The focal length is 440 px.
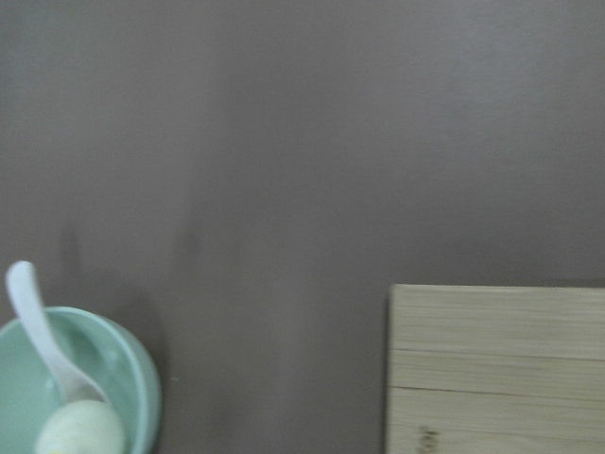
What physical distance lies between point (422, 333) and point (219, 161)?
192 mm

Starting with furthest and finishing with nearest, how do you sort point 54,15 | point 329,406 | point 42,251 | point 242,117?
point 54,15, point 42,251, point 242,117, point 329,406

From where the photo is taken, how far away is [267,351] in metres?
0.299

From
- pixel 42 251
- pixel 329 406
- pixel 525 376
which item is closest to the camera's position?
pixel 525 376

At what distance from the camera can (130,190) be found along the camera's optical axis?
1.156ft

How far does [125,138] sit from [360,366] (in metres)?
0.259

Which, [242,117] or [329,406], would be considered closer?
[329,406]

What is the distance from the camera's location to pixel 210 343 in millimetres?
311

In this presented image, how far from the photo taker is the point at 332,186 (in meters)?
0.309

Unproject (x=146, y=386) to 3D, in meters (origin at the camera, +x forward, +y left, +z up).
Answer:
(0.283, 0.100, -0.103)

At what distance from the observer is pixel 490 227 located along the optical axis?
0.278 m

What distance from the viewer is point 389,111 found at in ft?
0.999

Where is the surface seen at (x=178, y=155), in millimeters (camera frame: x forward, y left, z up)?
(347, 98, 56)

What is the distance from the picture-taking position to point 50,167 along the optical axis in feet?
1.242

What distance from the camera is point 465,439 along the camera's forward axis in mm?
245

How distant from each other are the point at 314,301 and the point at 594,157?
0.196 metres

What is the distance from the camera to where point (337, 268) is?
11.72 inches

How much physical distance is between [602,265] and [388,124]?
15.6cm

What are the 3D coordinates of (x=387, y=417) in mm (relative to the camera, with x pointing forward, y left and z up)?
(275, -54, -120)

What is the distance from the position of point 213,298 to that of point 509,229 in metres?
0.205

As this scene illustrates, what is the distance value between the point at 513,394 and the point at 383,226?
4.87 inches

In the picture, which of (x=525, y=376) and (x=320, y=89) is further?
(x=320, y=89)

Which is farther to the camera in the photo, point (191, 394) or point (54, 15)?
point (54, 15)
